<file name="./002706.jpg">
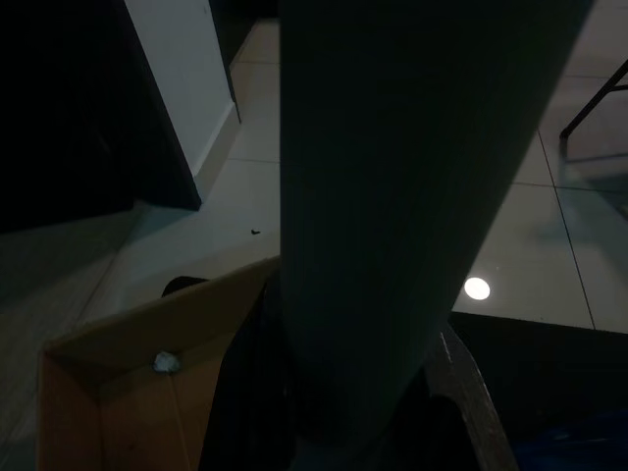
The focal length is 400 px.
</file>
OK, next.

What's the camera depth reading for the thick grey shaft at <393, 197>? Maybe 2.0 inches.
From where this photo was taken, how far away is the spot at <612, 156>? Looks like 42.4 inches.
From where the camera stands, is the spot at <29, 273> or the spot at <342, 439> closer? I'd say the spot at <342, 439>.
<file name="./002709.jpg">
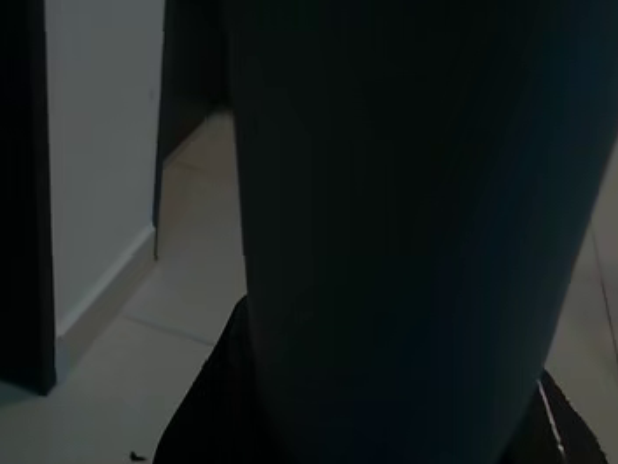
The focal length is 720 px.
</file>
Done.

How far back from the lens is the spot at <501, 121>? Close to 2.0 inches.
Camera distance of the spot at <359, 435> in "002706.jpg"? About 2.9 inches from the camera.
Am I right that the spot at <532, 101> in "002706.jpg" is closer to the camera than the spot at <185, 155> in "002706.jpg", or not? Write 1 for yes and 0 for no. 1
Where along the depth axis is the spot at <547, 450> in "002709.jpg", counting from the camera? The depth is 2.6 inches.
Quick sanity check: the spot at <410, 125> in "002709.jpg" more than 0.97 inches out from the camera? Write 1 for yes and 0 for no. 1
